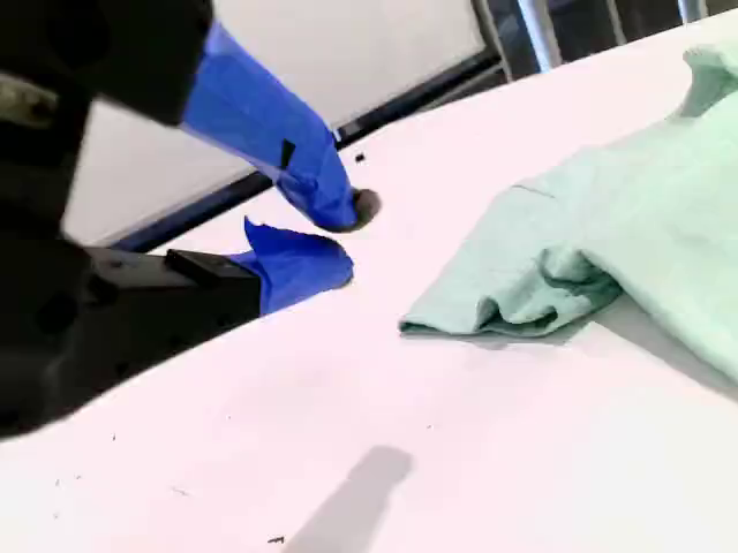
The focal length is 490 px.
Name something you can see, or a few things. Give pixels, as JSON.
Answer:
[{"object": "bunched sleeve", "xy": [519, 282]}]

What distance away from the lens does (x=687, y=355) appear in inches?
6.00

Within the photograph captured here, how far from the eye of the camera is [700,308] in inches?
6.11

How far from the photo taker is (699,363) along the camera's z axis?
0.148 metres
